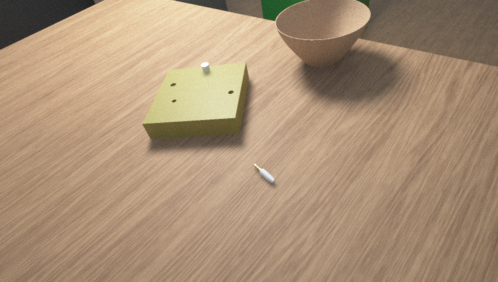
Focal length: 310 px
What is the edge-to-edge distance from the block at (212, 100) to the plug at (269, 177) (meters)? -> 0.064
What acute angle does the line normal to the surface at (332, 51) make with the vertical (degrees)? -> 60
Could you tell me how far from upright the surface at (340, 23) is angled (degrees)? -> 32
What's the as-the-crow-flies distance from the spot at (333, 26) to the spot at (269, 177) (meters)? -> 0.312
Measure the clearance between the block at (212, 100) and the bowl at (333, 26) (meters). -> 0.067
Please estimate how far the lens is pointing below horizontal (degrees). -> 44
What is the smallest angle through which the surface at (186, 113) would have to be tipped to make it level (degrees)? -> 0
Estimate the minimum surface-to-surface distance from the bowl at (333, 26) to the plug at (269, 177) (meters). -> 0.189
